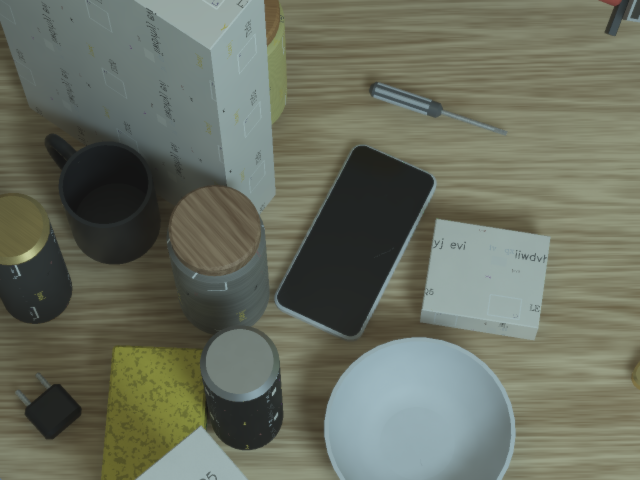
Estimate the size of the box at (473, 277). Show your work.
True span: about 8.5 cm
Endpoints: (428, 270), (543, 288)
Apparent span = sqrt((543 - 428)^2 + (288 - 270)^2) = 116 px
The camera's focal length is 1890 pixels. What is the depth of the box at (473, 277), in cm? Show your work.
Depth = focal length * true span / apparent span = 1890 * 8.5 / 116 = 138.5 cm
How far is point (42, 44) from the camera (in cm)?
131.5
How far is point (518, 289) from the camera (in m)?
1.381
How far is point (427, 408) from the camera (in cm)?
137.4
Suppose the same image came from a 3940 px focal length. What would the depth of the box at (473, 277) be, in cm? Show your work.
Depth = focal length * true span / apparent span = 3940 * 8.5 / 116 = 288.7 cm
